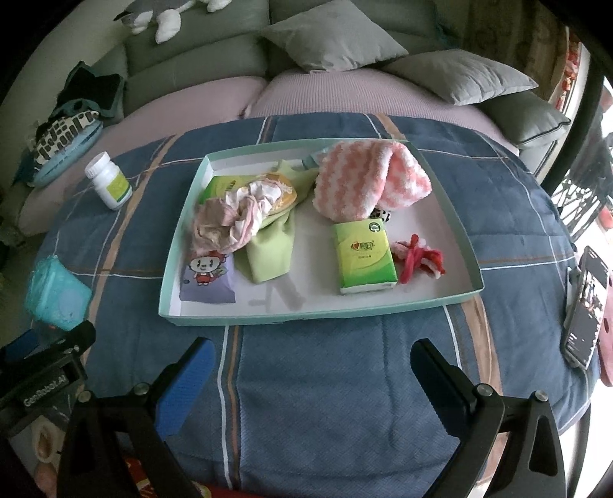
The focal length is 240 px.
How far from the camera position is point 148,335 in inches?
7.28

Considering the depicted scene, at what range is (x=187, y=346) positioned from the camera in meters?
0.181

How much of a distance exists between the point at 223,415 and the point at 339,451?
9.3 centimetres

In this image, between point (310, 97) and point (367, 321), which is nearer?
point (367, 321)

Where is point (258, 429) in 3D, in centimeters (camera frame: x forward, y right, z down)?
(14.5, -4.0, 12.0)

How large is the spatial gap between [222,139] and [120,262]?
0.864ft

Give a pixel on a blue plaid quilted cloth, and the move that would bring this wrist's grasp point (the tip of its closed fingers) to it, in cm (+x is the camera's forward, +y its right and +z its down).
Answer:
(326, 383), offset (3.4, 1.1, 4.9)

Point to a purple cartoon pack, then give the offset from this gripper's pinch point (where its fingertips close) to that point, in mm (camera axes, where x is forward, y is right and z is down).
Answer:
[209, 280], offset (67, -91, -28)

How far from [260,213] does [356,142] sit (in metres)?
0.114

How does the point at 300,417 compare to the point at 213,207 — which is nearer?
the point at 300,417

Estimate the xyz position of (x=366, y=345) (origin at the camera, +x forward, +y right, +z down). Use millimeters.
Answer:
(177, 44, 60)

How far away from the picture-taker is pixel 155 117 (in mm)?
513

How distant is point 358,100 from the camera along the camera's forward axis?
16.89 inches

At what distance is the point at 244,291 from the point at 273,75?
3.175 ft

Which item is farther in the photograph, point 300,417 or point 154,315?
point 154,315

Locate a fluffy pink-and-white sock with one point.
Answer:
(368, 180)

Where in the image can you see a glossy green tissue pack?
(364,257)

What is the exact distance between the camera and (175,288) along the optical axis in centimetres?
19.8

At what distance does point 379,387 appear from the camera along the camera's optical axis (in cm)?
15.9

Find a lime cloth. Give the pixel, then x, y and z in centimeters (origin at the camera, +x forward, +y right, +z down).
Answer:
[268, 253], at (20.2, -3.6, -1.5)

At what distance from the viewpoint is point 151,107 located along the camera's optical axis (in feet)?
1.959

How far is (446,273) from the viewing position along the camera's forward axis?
20.1 centimetres
